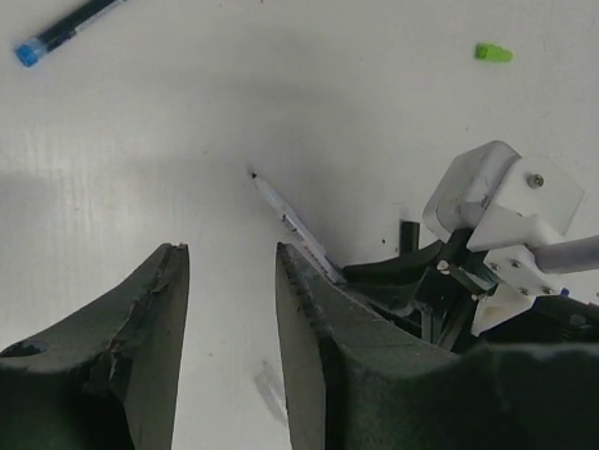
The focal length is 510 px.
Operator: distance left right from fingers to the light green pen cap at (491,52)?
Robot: Just about 217 millimetres to the right.
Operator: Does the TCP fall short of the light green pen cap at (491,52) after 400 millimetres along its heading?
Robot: no
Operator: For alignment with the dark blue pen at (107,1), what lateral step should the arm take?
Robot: 61 millimetres to the left, roughly.
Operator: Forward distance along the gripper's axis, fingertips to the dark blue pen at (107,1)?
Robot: Approx. 144 millimetres.
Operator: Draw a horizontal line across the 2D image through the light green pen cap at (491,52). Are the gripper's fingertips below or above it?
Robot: The gripper's fingertips appear below the light green pen cap at (491,52) in the 2D image.
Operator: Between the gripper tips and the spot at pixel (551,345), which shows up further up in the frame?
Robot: The gripper tips are further up in the frame.
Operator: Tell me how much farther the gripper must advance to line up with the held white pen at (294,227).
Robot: Roughly 110 millimetres ahead of the tips.
